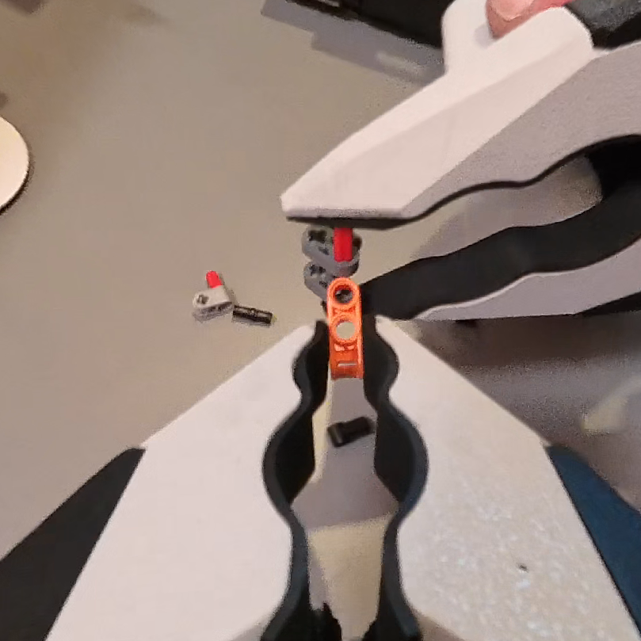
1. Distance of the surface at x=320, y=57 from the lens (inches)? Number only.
13.4
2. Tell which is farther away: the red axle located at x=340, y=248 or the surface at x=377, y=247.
surface at x=377, y=247
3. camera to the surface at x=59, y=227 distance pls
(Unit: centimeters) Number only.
28.1
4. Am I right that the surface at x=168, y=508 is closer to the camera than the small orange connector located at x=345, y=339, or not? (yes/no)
yes
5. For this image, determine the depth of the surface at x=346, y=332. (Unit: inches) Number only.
5.9
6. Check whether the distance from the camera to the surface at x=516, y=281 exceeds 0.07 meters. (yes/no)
yes
